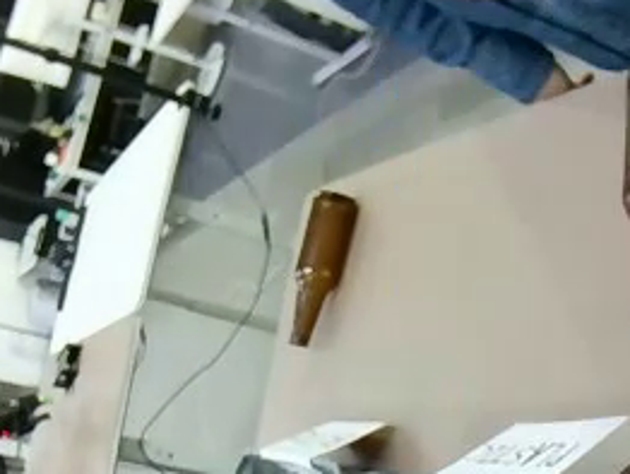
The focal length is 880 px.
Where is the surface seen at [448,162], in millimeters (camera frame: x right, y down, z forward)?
(123, -71, 808)

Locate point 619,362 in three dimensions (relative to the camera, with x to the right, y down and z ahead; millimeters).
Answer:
(205, 80, 563)

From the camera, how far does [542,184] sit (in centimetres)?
68.2

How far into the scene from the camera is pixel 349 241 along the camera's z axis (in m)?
0.948

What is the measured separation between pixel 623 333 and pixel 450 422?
19.5 centimetres

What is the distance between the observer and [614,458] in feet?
1.650

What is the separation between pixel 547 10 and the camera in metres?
0.587

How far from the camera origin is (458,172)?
0.794 metres

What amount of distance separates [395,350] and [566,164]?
253 millimetres

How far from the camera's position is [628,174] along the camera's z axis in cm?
53.8

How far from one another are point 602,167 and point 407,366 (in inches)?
10.60

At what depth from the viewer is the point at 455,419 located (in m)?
0.705

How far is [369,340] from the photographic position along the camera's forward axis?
0.862 meters

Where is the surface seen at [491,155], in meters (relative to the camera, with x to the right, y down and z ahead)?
(0.153, -0.073, 0.752)

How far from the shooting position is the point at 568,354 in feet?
2.001
